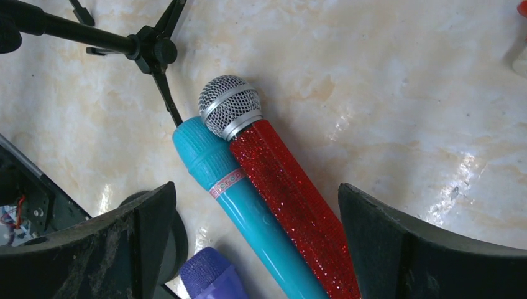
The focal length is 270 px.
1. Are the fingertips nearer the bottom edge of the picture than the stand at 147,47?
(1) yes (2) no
1
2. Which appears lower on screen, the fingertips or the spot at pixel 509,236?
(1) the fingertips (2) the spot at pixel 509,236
2
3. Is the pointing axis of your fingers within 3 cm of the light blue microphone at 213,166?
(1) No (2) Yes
1
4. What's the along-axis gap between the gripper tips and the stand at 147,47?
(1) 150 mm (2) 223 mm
1
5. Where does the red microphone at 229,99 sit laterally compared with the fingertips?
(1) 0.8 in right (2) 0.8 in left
2
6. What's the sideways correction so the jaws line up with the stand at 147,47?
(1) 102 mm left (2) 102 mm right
1
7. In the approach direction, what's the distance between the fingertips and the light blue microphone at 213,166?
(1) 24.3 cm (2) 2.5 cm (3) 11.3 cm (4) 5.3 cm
4
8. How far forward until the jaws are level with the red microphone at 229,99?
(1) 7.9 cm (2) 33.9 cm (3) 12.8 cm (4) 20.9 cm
1
